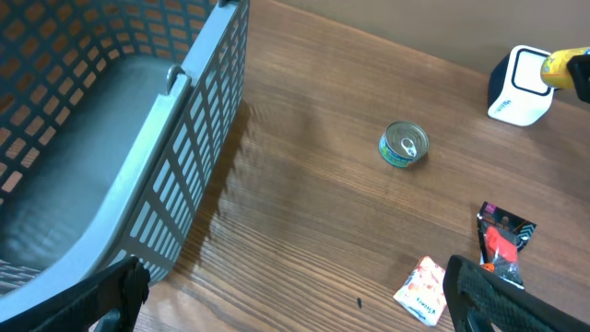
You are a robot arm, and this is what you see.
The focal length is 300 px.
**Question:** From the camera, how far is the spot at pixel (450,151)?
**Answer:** 53.4 centimetres.

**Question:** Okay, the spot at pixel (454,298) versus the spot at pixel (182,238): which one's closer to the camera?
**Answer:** The spot at pixel (454,298).

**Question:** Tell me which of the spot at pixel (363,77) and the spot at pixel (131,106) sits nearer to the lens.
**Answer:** The spot at pixel (131,106).

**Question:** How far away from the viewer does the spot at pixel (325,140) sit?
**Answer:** 51.8 centimetres.

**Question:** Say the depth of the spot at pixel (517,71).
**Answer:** 54.0 centimetres.

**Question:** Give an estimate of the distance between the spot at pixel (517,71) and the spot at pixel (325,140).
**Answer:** 37.7 centimetres.

